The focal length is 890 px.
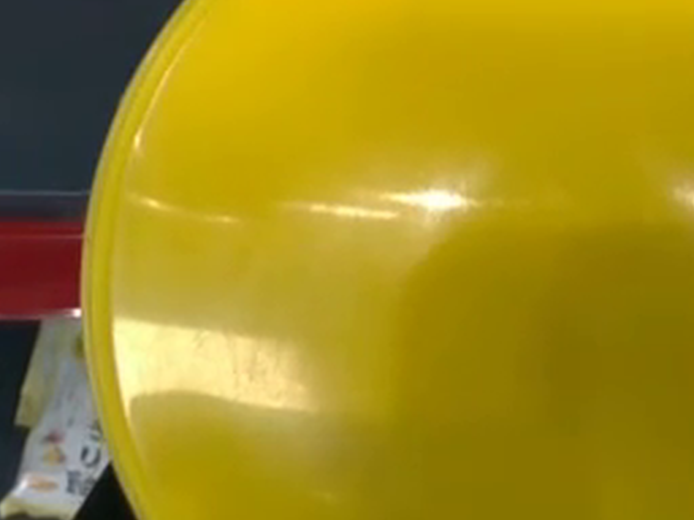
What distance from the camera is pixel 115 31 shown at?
381 millimetres

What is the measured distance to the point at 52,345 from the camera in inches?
29.23

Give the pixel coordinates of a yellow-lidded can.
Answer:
[573,277]

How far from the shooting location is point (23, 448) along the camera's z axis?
2.342 ft

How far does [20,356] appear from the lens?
75.5 centimetres
